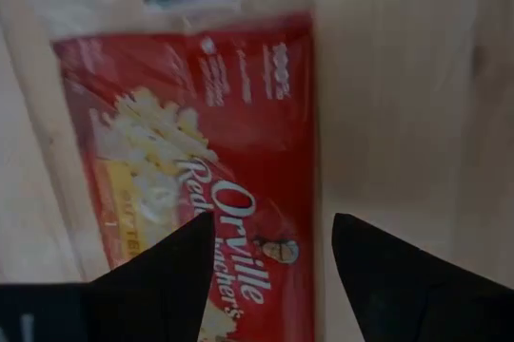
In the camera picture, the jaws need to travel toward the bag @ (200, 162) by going up.
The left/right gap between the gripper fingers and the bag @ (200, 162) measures 1 in left.
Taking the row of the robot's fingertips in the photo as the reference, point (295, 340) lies below it.
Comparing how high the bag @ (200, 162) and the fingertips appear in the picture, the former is higher.
